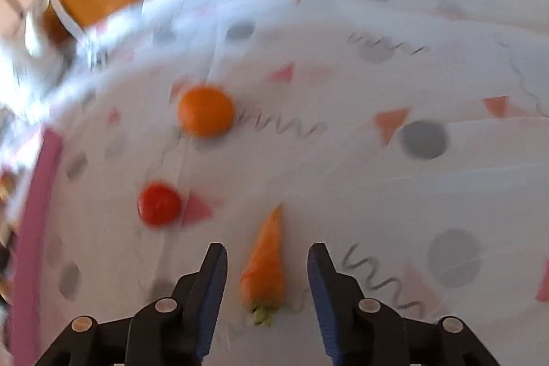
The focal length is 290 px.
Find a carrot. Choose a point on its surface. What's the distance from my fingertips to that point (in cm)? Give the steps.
Where the fingertips would meet: pixel (268, 252), depth ≈ 12.9 cm
Carrot: pixel (263, 281), depth ≈ 13.2 cm
Ahead = object depth − fingertip depth = 13.2 − 12.9 = 0.3 cm
Right of the fingertips ≈ -0.2 cm
Down from the fingertips ≈ 1.5 cm
Total distance = √(ahead² + right² + down²) = √(0.3² + (-0.2)² + 1.5²) = 1.5 cm
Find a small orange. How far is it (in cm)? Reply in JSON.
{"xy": [204, 107], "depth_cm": 18.3}
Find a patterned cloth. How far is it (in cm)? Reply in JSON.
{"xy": [439, 109], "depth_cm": 15.6}
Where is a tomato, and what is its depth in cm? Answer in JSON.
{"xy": [160, 203], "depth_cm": 16.6}
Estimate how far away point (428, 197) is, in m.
0.134
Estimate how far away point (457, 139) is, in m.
0.142
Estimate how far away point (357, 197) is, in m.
0.149
